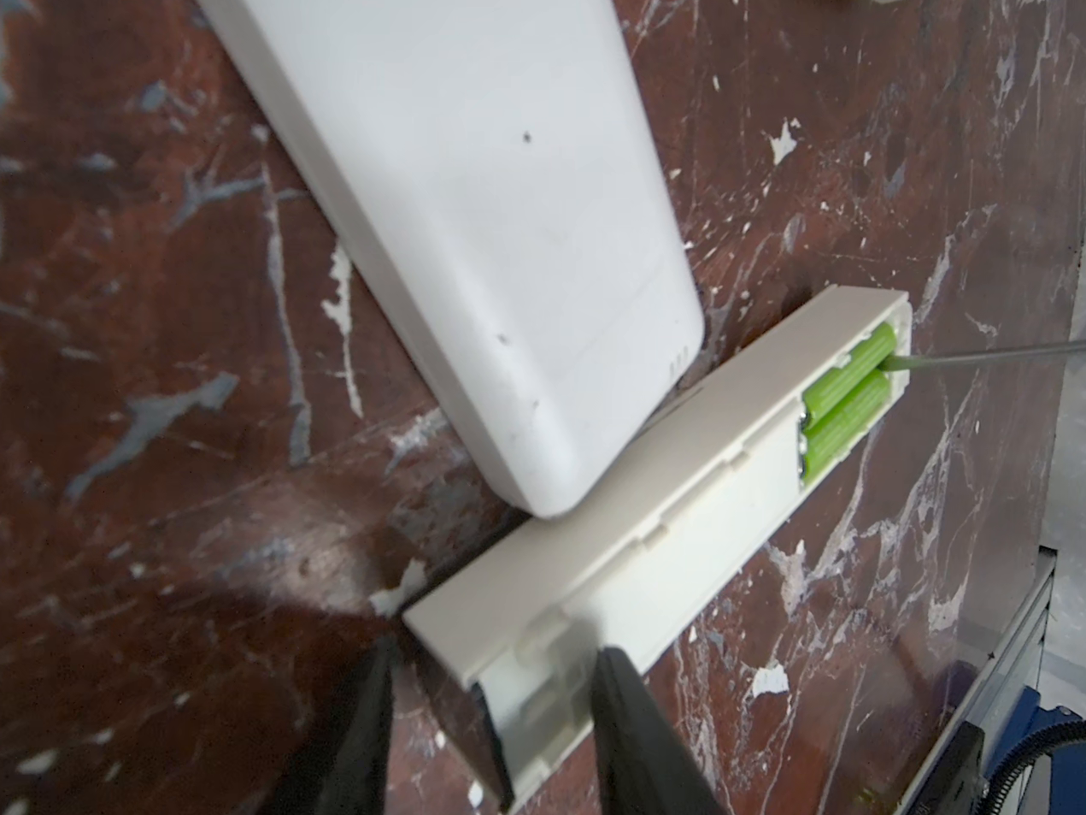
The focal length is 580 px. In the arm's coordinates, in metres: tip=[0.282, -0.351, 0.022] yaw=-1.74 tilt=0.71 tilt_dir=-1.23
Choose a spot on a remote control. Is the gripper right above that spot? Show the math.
Remote control: pixel (650, 500)
Spot straight below the gripper: (486, 687)
Offset right in the picture ≈ 0.031 m
Offset up in the picture ≈ 0.025 m
Picture right, in the arm's axes = (cos(yaw), sin(yaw)) = (cos(-1.74), sin(-1.74)) = (-0.168, -0.986)
Picture up, in the arm's axes = (-sin(yaw), cos(yaw)) = (0.986, -0.168)
Move = offset right × picture right + offset up × picture up = 0.031 × (-0.168, -0.986) + 0.025 × (0.986, -0.168) = (0.019, -0.035) m
Goal = tip + move = (0.282, -0.351) + (0.019, -0.035) = (0.301, -0.386) m
Length of the move = √(0.019² + (-0.035)²) = 0.040 m
Lined up (within 0.02 m)? 0.040 ≥ 0.02, so no
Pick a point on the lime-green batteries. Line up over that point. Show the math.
Lime-green batteries: pixel (853, 405)
Spot straight below the gripper: (486, 687)
Offset right in the picture ≈ 0.105 m
Offset up in the picture ≈ 0.030 m
Picture right, in the arm's axes = (cos(yaw), sin(yaw)) = (cos(-1.74), sin(-1.74)) = (-0.168, -0.986)
Picture up, in the arm's axes = (-sin(yaw), cos(yaw)) = (0.986, -0.168)
Move = offset right × picture right + offset up × picture up = 0.105 × (-0.168, -0.986) + 0.030 × (0.986, -0.168) = (0.012, -0.109) m
Goal = tip + move = (0.282, -0.351) + (0.012, -0.109) = (0.294, -0.460) m
Length of the move = √(0.012² + (-0.109)²) = 0.110 m
Already lined up (within 0.02 m)? 0.110 ≥ 0.02, so no
